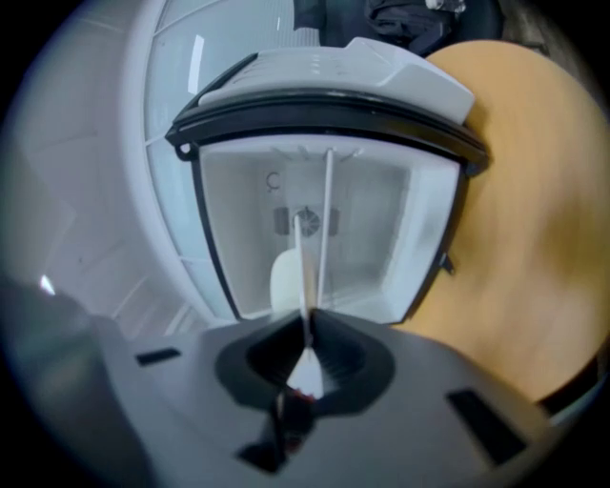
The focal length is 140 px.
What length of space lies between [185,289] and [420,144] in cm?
227.9

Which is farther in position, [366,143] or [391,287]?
[391,287]

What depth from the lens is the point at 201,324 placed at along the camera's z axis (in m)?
1.827

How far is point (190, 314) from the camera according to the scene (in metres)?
1.656

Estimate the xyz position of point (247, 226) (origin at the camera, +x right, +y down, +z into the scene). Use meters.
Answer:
(-0.143, -0.035, 0.330)

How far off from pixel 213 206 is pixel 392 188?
424mm

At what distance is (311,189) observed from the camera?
0.374 metres

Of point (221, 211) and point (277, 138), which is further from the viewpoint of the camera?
point (221, 211)

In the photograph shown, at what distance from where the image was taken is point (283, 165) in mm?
348

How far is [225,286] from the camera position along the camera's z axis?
0.896 feet

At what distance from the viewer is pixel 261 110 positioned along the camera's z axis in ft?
0.382

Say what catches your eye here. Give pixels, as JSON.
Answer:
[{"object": "plate", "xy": [287, 278]}]

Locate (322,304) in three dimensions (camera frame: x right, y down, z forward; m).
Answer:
(0.042, 0.168, 0.360)

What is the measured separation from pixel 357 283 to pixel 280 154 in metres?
0.406

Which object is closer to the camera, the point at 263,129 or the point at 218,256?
the point at 263,129

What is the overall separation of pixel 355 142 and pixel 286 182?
245mm

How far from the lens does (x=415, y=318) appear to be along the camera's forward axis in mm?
299

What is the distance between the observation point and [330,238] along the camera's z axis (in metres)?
0.436
